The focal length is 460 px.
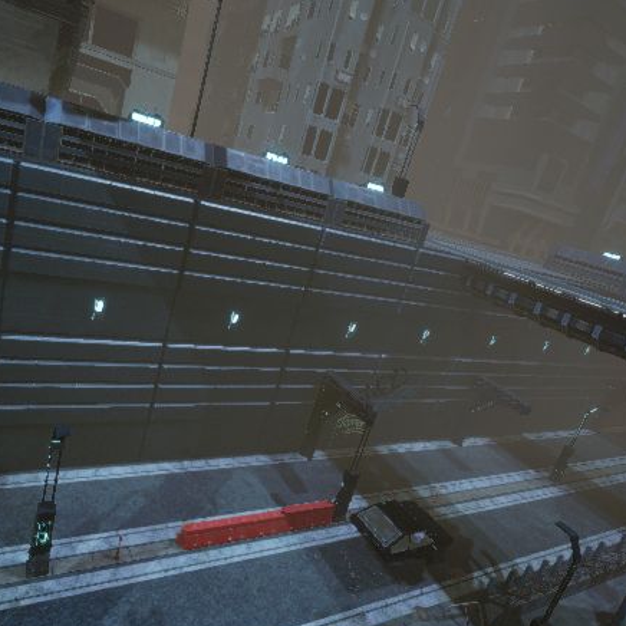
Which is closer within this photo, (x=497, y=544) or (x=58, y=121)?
(x=58, y=121)

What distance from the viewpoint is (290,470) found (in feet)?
76.4

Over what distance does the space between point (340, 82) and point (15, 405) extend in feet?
97.1

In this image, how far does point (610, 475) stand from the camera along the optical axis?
114ft

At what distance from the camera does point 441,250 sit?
25.4m

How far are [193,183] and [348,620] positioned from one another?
16.5 meters

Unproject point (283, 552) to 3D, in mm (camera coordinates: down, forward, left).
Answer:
(9268, 18188, 1249)

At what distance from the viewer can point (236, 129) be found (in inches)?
1693

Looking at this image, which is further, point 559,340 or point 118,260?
point 559,340

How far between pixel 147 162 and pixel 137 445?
1204 cm

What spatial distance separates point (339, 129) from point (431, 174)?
22.0 m

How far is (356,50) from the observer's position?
108 feet

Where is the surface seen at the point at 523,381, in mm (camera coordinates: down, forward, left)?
(4686, 34012, -14451)

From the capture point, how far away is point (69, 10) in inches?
600

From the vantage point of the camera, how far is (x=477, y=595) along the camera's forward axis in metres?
19.6

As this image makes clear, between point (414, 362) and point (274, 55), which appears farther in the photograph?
point (274, 55)

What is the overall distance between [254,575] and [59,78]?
2291cm

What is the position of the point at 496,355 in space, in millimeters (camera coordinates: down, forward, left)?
(2687, 31450, -11702)

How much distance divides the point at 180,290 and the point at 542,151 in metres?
45.1

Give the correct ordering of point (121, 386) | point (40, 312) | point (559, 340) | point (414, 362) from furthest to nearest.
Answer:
point (559, 340)
point (414, 362)
point (121, 386)
point (40, 312)

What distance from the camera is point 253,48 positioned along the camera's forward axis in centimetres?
4107

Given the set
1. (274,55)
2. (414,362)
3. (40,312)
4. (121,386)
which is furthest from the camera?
(274,55)

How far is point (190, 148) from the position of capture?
54.9 ft
